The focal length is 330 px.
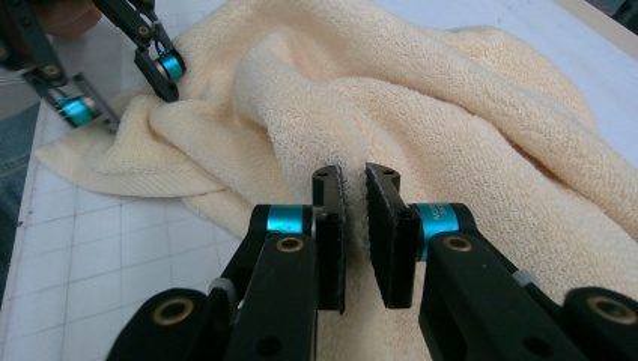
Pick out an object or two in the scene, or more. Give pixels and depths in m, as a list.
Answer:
- towel (467, 113): 0.152 m

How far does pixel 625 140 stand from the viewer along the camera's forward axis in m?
0.244

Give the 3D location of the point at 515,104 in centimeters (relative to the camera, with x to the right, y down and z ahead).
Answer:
(8.5, -3.3, 14.0)

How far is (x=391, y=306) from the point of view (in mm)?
84

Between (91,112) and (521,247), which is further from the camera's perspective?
(91,112)

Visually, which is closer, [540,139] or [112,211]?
[540,139]

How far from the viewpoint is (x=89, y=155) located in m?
0.198

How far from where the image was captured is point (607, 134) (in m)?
0.247

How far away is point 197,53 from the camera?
213 millimetres

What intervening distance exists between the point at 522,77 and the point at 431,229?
0.510 ft

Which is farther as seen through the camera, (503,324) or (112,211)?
(112,211)

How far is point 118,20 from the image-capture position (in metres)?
0.195

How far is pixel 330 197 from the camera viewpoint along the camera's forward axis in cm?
8.7

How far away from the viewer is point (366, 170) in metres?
0.121

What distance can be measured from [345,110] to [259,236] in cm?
8.9

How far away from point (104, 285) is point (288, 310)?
149 millimetres

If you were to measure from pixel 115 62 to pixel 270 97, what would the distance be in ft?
0.589

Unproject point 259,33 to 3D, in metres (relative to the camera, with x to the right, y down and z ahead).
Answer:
(-0.039, -0.096, 0.214)
